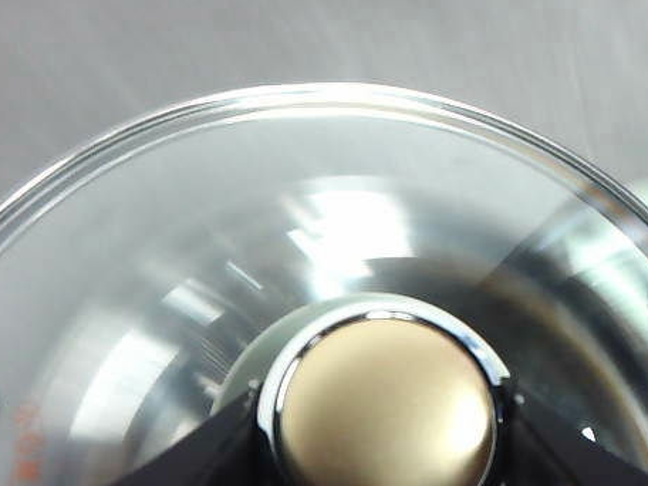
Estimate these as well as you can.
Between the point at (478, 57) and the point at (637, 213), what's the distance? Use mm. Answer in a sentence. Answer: A string stretched from the point at (478, 57) to the point at (637, 213) would measure 390 millimeters.
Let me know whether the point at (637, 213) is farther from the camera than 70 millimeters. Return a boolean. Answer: true
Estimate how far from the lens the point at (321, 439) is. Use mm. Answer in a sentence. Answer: The estimated depth of the point at (321, 439) from the camera is 102 millimeters.
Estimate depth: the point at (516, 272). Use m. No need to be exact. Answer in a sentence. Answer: Relative to the camera, the point at (516, 272) sits at a depth of 0.18 meters.
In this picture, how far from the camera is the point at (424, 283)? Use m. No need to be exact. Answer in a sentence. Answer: The depth of the point at (424, 283) is 0.18 meters.
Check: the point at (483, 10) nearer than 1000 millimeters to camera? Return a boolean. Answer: true
